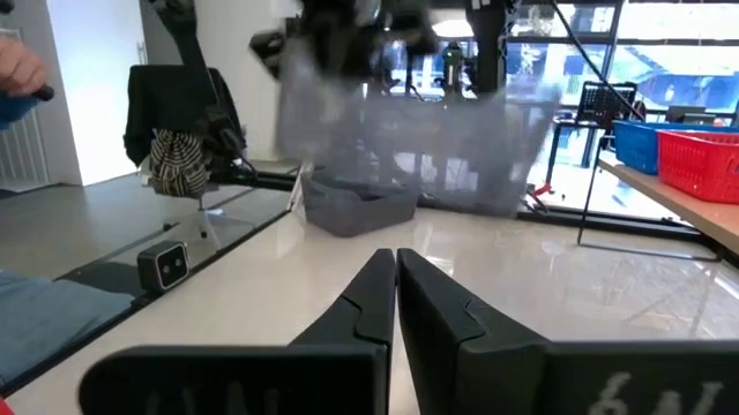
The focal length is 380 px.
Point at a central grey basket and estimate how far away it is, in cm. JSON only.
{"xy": [352, 208], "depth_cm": 61.8}
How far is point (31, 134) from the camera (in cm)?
278.4
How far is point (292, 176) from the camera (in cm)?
84.2
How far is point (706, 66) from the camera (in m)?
2.83
